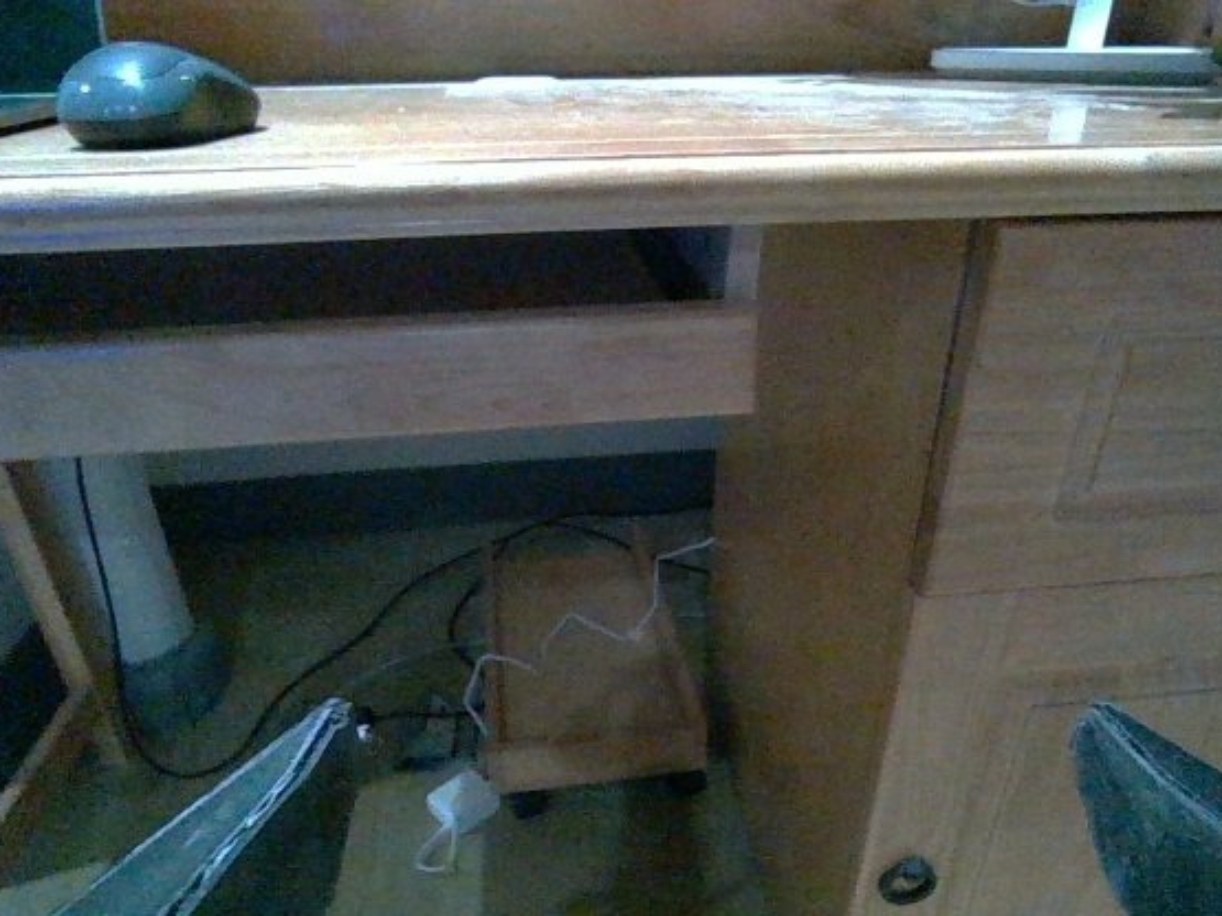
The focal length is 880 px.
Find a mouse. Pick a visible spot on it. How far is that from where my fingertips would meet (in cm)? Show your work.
Where the fingertips would meet: at (705, 736), depth ≈ 10.0 cm
Mouse: at (159, 95), depth ≈ 37.7 cm
Forward = object depth − fingertip depth = 37.7 − 10.0 = 27.7 cm
Right of the fingertips ≈ -21.5 cm
Down from the fingertips ≈ -21.5 cm
Straight-line distance = √(forward² + right² + down²) = √(27.7² + (-21.5)² + (-21.5)²) = 41.1 cm
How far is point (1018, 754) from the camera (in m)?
0.552
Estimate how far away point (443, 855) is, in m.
0.982
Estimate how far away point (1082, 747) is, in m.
0.101
